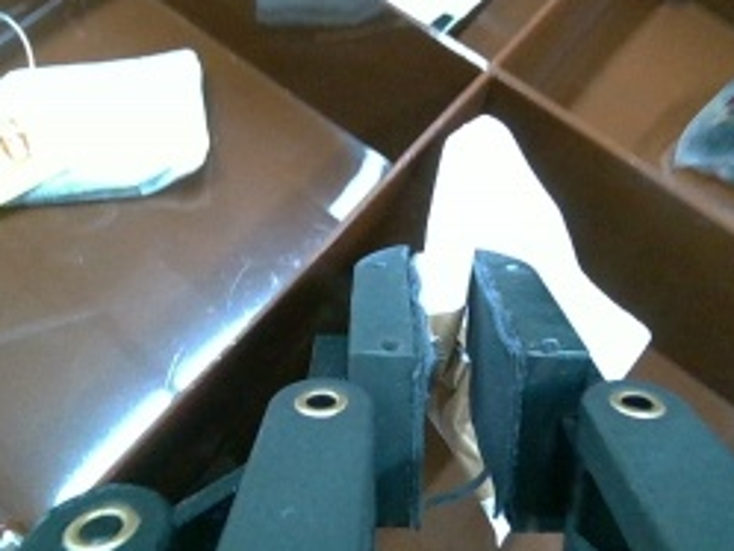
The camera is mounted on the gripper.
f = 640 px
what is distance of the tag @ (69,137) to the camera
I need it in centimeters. 15.6 cm
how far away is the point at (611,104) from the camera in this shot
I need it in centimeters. 19.1 cm
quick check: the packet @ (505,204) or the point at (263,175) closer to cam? The packet @ (505,204)
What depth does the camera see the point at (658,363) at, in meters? 0.156 m
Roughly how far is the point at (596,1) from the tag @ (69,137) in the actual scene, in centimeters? 14.5 cm
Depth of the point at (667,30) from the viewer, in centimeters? 20.6 cm
